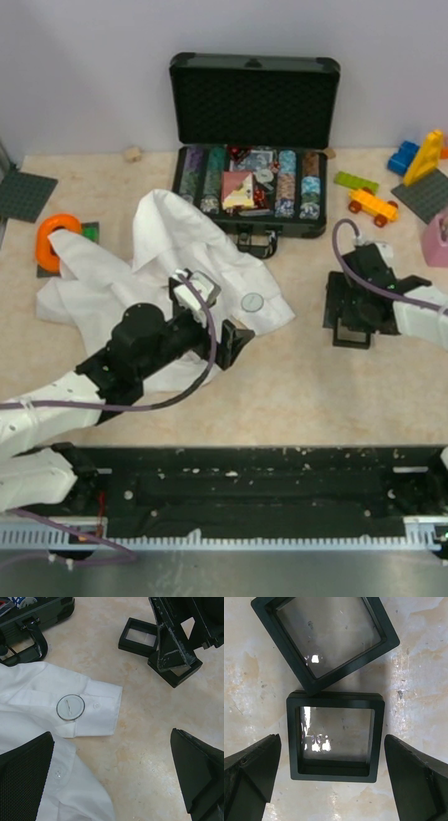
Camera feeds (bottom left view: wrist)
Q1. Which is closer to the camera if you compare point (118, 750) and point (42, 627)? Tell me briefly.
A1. point (118, 750)

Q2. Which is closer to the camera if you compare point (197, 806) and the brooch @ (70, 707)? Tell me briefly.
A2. point (197, 806)

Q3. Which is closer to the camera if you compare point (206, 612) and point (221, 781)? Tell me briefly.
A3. point (221, 781)

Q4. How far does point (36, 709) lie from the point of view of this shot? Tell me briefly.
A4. Roughly 302 mm.

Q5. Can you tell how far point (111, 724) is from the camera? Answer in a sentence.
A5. That's 294 mm.

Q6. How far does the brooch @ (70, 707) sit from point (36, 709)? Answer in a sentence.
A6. My estimate is 49 mm.

